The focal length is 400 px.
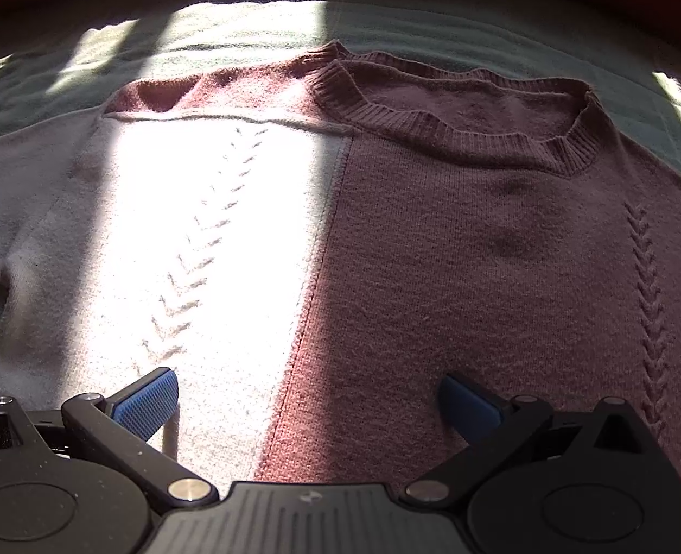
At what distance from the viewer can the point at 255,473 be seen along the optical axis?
13.6cm

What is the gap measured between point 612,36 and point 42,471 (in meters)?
0.561

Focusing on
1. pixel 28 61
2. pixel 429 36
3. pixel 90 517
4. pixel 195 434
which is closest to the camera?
pixel 90 517

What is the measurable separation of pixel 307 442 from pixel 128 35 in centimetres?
39.7

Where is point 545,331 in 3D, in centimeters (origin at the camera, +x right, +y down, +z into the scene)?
(9.0, 2.3, 16.0)

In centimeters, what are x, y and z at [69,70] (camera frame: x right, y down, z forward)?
(-25.8, -20.3, 29.0)

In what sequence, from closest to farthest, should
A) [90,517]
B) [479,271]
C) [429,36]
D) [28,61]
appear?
1. [90,517]
2. [479,271]
3. [429,36]
4. [28,61]

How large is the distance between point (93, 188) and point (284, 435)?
17.4cm

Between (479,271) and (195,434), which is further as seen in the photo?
(479,271)

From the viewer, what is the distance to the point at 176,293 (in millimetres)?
171

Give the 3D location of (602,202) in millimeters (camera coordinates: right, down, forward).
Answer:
(154, -43, 198)

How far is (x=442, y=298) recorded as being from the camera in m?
0.168

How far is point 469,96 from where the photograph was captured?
23.2cm

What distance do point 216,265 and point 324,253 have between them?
4.9 cm

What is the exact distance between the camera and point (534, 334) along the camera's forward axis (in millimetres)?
160

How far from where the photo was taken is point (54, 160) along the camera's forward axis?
0.218m

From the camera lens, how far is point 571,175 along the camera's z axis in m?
0.204

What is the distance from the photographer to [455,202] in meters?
0.191

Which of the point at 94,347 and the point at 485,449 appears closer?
the point at 485,449

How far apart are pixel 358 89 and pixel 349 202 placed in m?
0.088

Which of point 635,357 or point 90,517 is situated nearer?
point 90,517

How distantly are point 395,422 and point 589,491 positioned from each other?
9.8cm

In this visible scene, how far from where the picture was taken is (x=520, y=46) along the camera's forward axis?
28.3cm
